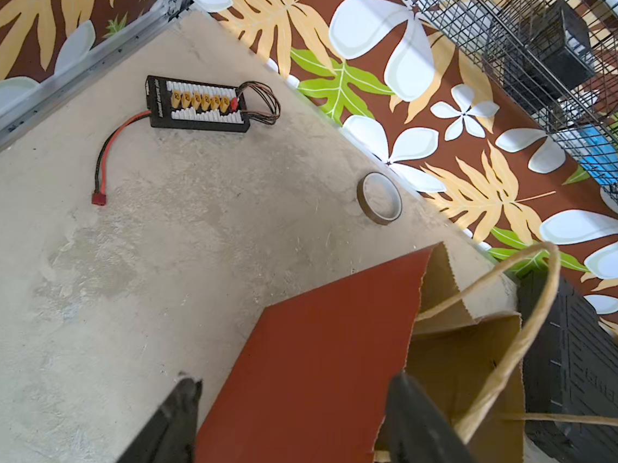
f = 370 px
### Would the black connector board near (187, 103) go between two walls 10 centimetres apart?
1) Yes 2) No
1) Yes

### The black connector board near (187, 103): how long?
1) 7 centimetres 2) 14 centimetres
2) 14 centimetres

### How far away does the black connector board near (187, 103) sit from the point where this was shot?
1) 50 centimetres 2) 27 centimetres
1) 50 centimetres

